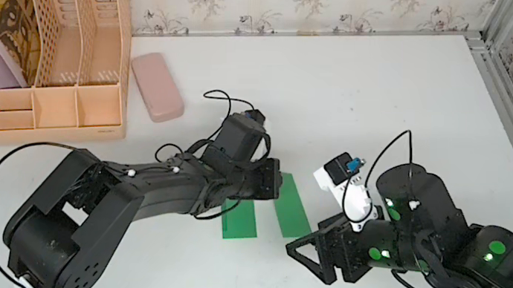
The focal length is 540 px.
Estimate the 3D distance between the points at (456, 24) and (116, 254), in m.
1.03
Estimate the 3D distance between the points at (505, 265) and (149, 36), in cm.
89.6
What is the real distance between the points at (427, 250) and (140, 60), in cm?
76.3
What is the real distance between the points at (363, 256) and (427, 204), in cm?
13.4
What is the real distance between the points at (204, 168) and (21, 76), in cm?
46.8
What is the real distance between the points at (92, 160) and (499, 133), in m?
0.87
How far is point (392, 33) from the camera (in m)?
1.26
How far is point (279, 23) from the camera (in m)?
1.26
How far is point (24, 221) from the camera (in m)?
0.54
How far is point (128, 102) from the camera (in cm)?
111.8
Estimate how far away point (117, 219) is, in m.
0.52
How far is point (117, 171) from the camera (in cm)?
57.1
